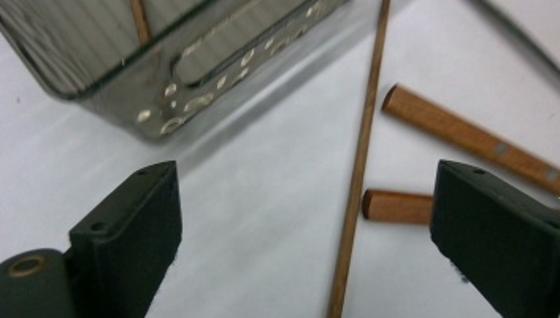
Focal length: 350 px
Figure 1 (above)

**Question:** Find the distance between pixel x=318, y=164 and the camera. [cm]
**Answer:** Approx. 18.4 cm

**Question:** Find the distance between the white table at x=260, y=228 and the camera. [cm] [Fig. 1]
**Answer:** Approx. 17.8 cm

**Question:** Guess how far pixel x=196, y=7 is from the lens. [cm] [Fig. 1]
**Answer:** Approx. 11.4 cm

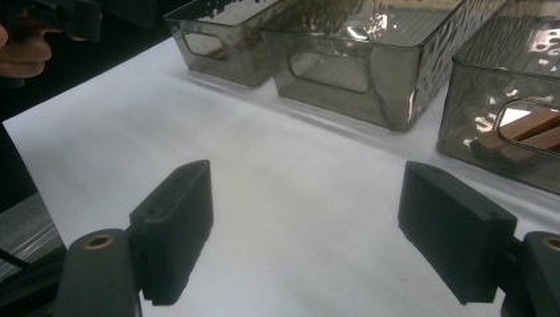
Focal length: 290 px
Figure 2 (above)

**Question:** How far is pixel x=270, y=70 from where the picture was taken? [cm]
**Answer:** Approx. 34.9 cm

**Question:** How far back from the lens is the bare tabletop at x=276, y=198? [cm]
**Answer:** Approx. 22.4 cm

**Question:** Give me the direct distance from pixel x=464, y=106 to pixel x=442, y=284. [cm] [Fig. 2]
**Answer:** Approx. 11.0 cm

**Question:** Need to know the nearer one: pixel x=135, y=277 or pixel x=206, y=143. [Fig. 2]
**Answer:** Pixel x=135, y=277

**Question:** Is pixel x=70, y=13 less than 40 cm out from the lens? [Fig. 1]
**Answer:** Yes

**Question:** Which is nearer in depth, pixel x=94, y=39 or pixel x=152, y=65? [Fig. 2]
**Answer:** Pixel x=94, y=39

